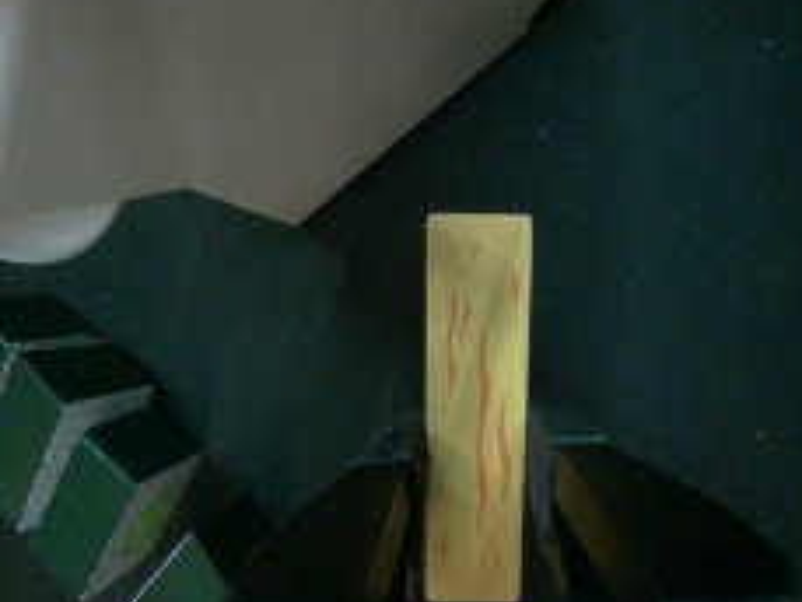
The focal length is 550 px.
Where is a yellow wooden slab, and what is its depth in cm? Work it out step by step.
Position in the image: (478, 267)
Edge pixels: (429, 407), (523, 407)
Size in pixels = 523 − 429 = 94 px
Real size ≈ 2.2 cm
Depth = focal length × real size ÷ size in pixels = 550 × 2.2 ÷ 94 = 12.9 cm
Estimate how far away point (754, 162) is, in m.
0.178
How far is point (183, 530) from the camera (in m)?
0.212
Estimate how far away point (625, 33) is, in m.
0.182
